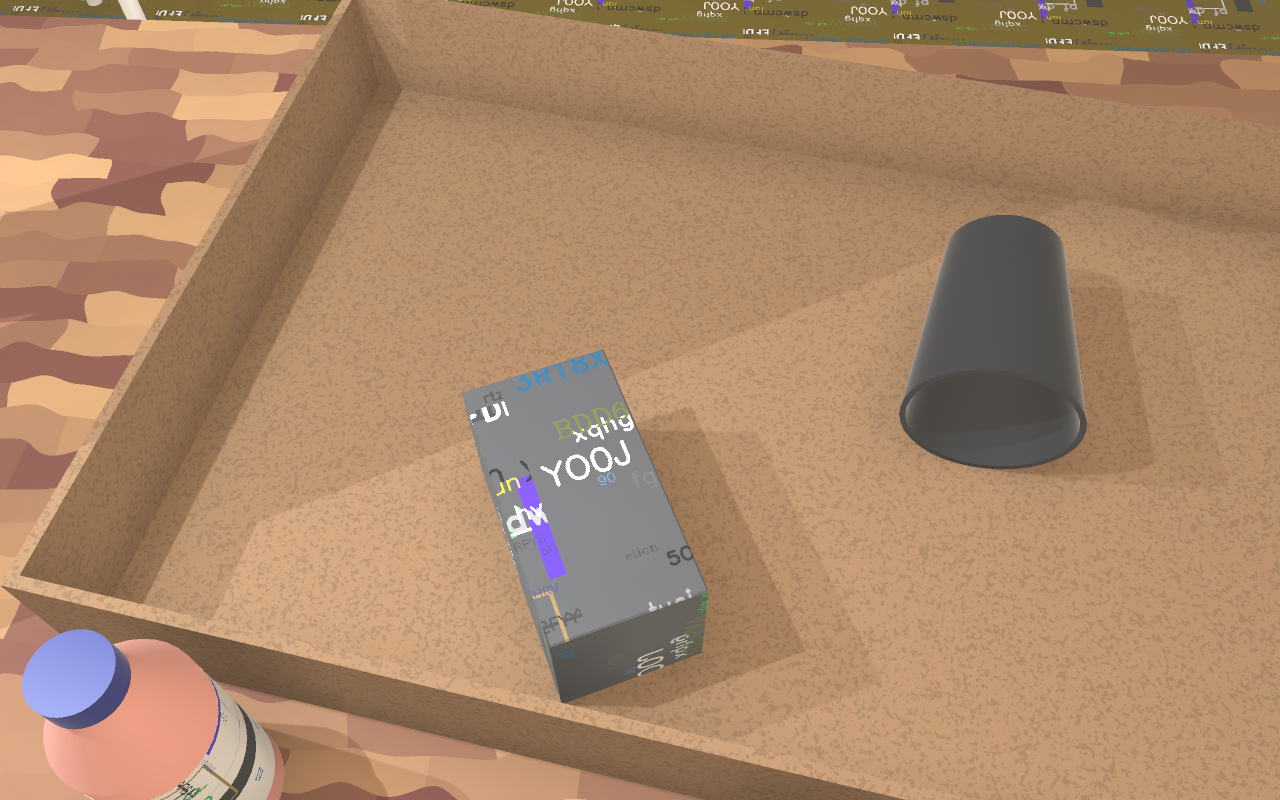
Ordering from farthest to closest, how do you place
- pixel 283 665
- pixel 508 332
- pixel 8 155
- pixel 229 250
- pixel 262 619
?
pixel 8 155, pixel 508 332, pixel 229 250, pixel 262 619, pixel 283 665

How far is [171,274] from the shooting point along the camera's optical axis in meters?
0.65

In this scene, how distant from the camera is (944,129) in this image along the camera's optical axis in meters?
0.65

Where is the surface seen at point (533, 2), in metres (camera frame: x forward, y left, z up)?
(2.156, 0.206, 0.770)

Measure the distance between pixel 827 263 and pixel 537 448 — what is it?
0.24 meters

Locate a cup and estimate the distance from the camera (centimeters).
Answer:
(1004, 332), 51.9 centimeters

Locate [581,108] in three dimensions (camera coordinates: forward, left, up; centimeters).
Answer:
(70.7, 3.7, 18.5)

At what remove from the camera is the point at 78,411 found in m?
0.60

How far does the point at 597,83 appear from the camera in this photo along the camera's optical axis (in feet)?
2.25

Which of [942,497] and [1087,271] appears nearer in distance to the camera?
[942,497]

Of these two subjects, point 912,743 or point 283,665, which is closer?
point 283,665

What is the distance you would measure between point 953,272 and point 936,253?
3.62 inches

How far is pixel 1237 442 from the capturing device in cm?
58.2

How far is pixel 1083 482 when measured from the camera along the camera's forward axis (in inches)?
22.44

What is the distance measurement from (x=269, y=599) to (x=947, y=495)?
34.0cm

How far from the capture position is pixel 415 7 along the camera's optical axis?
2.197 feet

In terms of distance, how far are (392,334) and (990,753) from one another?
1.232ft

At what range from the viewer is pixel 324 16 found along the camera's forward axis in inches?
84.22

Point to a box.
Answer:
(587, 525)
